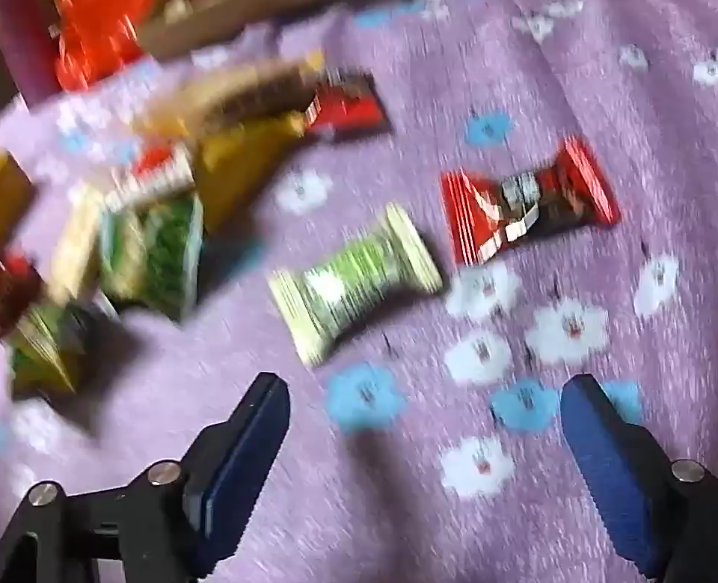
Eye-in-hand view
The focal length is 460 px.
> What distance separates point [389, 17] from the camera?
Around 0.267 m.
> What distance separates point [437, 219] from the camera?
Around 0.174 m.
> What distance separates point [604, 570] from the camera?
Around 0.095 m.
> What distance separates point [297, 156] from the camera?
Around 0.218 m.
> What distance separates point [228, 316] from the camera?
Around 0.180 m.
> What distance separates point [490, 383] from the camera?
Around 0.135 m.
